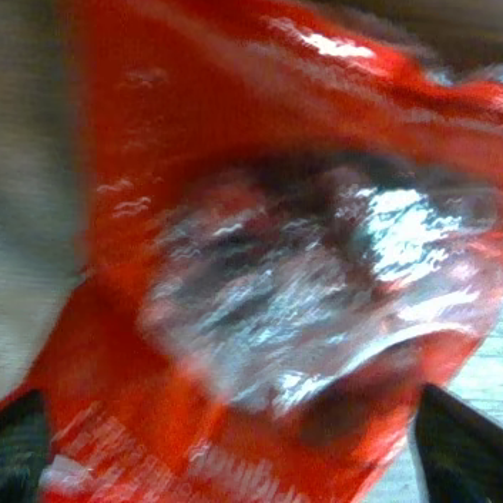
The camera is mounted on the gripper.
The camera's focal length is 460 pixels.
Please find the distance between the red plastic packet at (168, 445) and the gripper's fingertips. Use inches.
Around 0.8 inches to the red plastic packet at (168, 445).
